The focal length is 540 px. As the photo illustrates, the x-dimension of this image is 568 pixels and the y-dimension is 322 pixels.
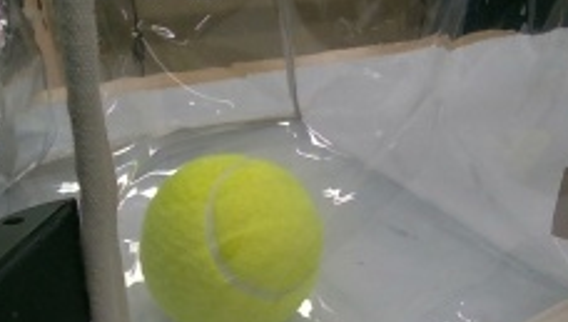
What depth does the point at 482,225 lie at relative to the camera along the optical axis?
289 millimetres

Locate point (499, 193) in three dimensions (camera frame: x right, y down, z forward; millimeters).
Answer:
(130, 20, 323)

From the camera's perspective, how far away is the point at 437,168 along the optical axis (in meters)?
0.352

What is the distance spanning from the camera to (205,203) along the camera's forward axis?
18.4 cm

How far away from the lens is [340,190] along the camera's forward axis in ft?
1.046

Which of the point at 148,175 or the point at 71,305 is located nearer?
the point at 71,305

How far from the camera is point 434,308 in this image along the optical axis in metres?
0.227

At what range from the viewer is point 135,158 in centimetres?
34.6

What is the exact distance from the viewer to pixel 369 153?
14.51 inches

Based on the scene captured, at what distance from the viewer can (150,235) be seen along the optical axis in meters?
0.190

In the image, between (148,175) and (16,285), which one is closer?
(16,285)

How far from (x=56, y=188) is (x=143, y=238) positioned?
0.453 feet

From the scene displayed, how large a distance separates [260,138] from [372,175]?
0.287 ft

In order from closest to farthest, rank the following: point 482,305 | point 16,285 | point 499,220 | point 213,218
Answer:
point 16,285 → point 213,218 → point 482,305 → point 499,220

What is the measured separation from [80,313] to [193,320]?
0.104 m

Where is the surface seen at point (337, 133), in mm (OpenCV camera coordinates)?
(39, -19, 399)

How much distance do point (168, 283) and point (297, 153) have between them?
0.190 meters

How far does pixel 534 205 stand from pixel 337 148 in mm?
133

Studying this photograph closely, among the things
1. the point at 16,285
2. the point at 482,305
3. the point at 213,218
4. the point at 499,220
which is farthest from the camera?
the point at 499,220

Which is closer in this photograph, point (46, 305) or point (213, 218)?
point (46, 305)

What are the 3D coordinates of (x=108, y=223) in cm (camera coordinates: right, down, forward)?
(-2.8, 1.0, 8.7)

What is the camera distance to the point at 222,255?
0.179m
